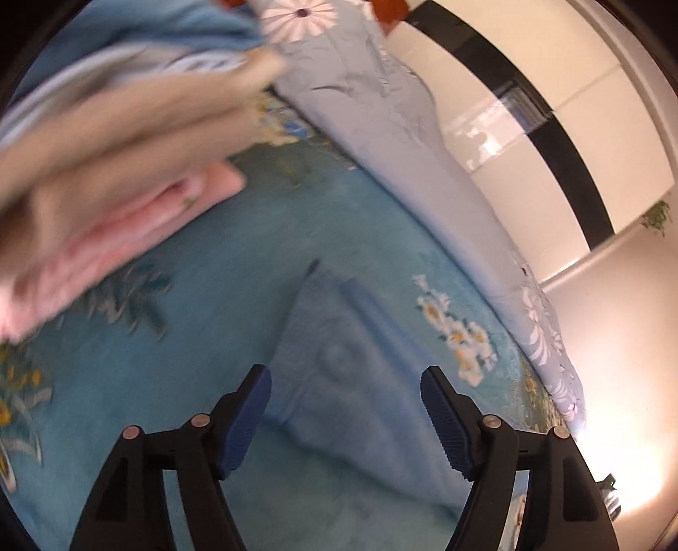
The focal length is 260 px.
Camera-to-teal floral blanket at (204, 297) range in mm? Number only.
Answer:
158
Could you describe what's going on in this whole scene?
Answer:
A gripper with two dark fingers is held over a bed with a teal floral cover, where a blue piece of clothing lies between the fingers. A pile of folded fabric sits to one side, and a pale grey-lavender floral cover runs along the far side of the bed. Behind it are glossy cream panels with a black stripe and a brightly lit wall.
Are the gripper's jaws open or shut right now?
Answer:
They are open.
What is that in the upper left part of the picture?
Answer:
It is a stack of folded fabric items, probably clothes, in blue, grey, beige and pink.
Estimate the distance between the camera and the light blue knitted garment at (348, 382). Answer in mm. Number only.
Answer:
197
